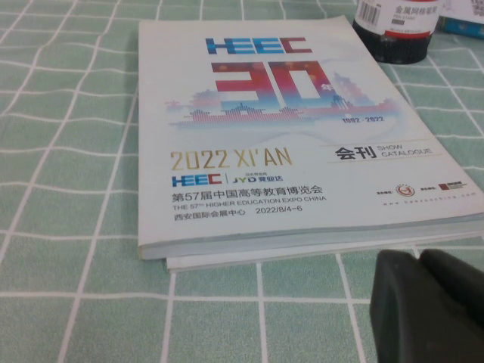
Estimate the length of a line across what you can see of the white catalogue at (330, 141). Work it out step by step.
Real size ≈ 21.9 cm
Edge pixels: (139, 147), (437, 139)
Size in pixels = √((437 − 139)² + (147 − 139)²) = 298 px
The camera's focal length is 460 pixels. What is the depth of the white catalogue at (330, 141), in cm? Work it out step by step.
Depth = focal length × real size ÷ size in pixels = 460 × 21.9 ÷ 298 = 33.8 cm
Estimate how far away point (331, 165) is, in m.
0.32
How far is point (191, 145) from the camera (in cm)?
32.6
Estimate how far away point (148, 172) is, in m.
0.30
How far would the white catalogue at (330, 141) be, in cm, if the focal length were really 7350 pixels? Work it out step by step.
Depth = focal length × real size ÷ size in pixels = 7350 × 21.9 ÷ 298 = 540.2 cm
